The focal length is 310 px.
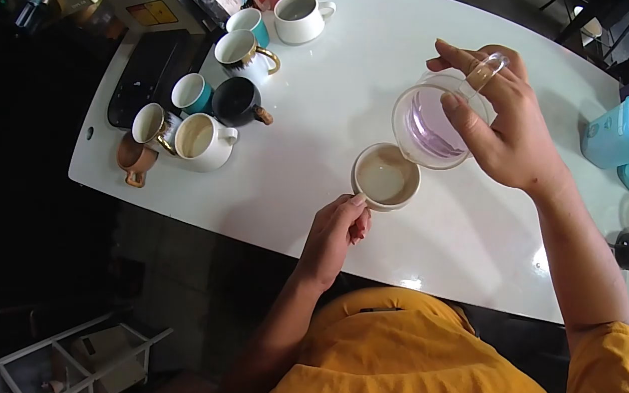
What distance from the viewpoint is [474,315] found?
134.1cm

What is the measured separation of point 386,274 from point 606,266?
1.063 ft

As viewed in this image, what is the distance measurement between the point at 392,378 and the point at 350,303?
0.200 metres

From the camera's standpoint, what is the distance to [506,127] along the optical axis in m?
0.192

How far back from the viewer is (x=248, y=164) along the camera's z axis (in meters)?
0.544

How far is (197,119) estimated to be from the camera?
0.504 m

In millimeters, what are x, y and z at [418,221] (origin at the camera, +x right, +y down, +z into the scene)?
(161, 37, 459)

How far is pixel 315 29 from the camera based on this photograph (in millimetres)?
511

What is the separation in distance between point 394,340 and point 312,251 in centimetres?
13.4

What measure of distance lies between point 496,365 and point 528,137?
206 millimetres

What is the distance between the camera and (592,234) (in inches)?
7.81

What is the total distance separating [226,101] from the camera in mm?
508

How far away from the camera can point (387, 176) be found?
1.267 ft

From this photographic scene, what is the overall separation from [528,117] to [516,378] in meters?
0.221

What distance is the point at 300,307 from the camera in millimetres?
336

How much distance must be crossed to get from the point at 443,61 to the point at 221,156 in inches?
14.94

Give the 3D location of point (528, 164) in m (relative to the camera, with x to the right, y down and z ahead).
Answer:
(0.160, -0.029, 0.194)

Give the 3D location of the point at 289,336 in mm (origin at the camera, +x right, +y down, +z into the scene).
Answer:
(-33, 163, 338)
